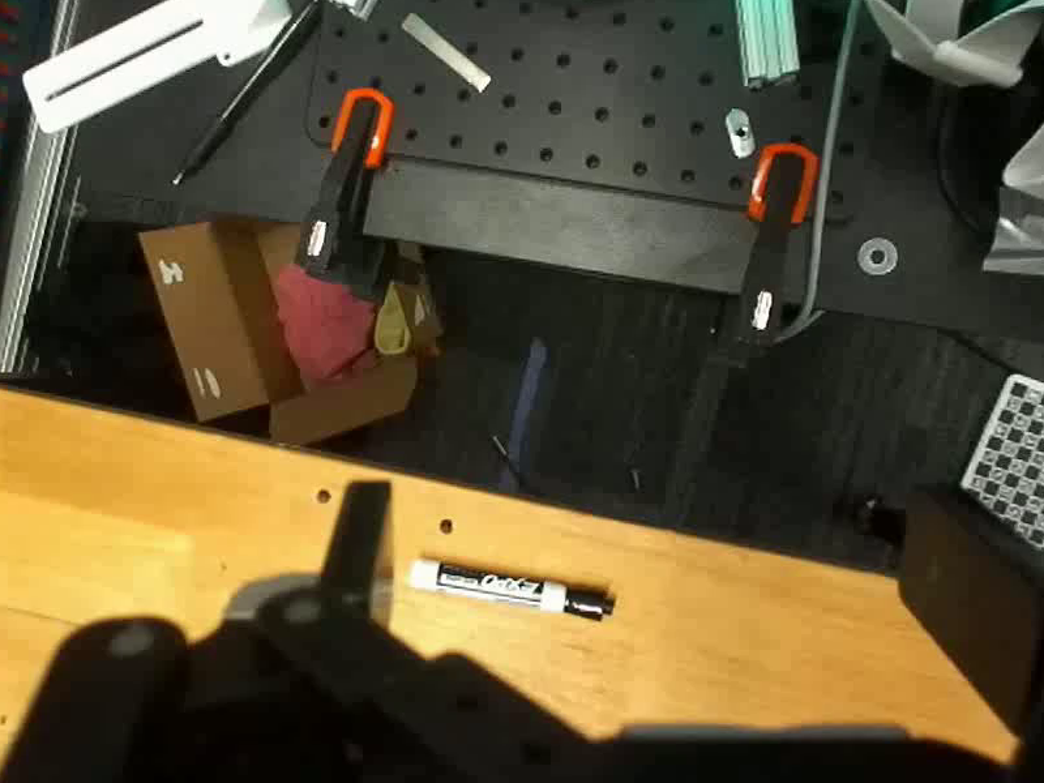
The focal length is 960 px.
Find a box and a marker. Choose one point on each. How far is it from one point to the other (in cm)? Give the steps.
Box: pixel (214, 259), depth: about 145.7 cm
Marker: pixel (441, 578), depth: about 57.8 cm
Gap in the image plane: about 48.3 cm
Depth gap = 145.7 - 57.8 = 87.9 cm
Straight-line distance = sqrt(gap in the image plane^2 + depth gap^2) = sqrt(48.3^2 + 87.9^2) = 100.3 cm
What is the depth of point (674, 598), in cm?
56.3
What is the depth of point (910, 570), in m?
0.160
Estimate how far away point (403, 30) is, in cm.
56.1
